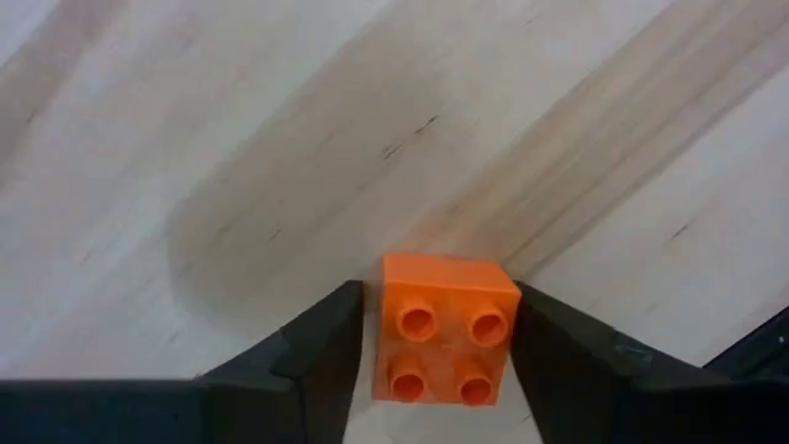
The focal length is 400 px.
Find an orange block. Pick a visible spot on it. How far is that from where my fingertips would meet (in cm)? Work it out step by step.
Where the fingertips would meet: at (435, 296), depth ≈ 11.0 cm
Orange block: at (450, 295), depth ≈ 8.3 cm
Forward = object depth - fingertip depth = 8.3 - 11.0 = -2.7 cm
Right of the fingertips ≈ 0.1 cm
Down from the fingertips ≈ -0.5 cm
Straight-line distance = √(forward² + right² + down²) = √((-2.7)² + 0.1² + (-0.5)²) = 2.7 cm
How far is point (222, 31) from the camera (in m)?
0.09
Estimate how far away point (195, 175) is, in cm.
9.3
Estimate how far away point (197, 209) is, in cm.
9.5
